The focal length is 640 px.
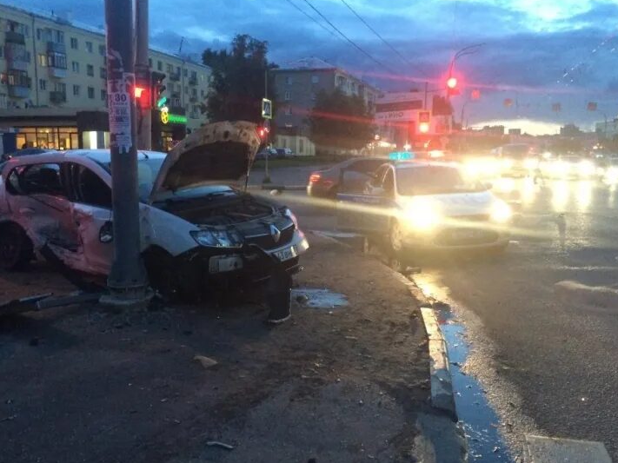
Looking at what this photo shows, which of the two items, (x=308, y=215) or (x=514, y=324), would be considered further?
(x=308, y=215)

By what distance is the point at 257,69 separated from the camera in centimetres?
5190

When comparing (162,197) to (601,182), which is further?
(601,182)

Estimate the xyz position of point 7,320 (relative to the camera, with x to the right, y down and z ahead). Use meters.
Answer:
(-2.88, 0.85, 6.12)

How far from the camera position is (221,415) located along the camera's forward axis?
13.8 feet

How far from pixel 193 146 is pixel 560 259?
250 inches

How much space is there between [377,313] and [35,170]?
188 inches

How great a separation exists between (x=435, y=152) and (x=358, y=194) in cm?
1774

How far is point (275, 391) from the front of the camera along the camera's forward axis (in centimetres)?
466

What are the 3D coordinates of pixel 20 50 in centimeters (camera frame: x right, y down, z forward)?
(-2924, -1832, 6505)

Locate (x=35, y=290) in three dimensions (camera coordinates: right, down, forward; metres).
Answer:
(-3.28, 0.71, 7.68)

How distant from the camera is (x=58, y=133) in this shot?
55958mm

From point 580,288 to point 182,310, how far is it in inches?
195

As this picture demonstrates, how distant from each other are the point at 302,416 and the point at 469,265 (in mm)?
6180

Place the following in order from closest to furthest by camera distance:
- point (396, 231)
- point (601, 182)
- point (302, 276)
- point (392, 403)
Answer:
point (392, 403) → point (302, 276) → point (396, 231) → point (601, 182)

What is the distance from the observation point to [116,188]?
21.3 ft

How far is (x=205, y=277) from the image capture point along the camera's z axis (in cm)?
661

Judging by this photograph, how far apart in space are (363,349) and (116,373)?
210 centimetres

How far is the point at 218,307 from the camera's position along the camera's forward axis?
6915 millimetres

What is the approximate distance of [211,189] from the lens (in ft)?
26.3

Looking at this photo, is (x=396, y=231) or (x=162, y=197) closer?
(x=162, y=197)

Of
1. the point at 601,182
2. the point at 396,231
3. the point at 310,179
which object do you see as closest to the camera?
the point at 396,231

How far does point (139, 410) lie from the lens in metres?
4.26
